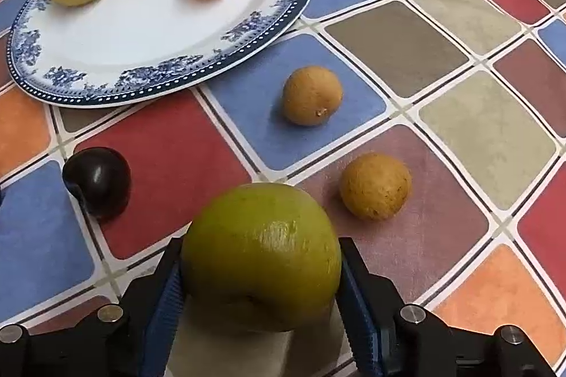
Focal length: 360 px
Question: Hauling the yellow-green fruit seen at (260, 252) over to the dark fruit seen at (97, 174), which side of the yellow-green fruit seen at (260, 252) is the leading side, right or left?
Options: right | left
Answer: left

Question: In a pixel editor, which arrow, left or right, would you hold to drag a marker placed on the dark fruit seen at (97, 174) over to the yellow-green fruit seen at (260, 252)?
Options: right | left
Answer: right

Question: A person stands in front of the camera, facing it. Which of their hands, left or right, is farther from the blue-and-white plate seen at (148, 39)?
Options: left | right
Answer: left

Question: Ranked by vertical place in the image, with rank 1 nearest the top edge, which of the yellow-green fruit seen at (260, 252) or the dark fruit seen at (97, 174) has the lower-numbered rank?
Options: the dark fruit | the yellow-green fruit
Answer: the dark fruit

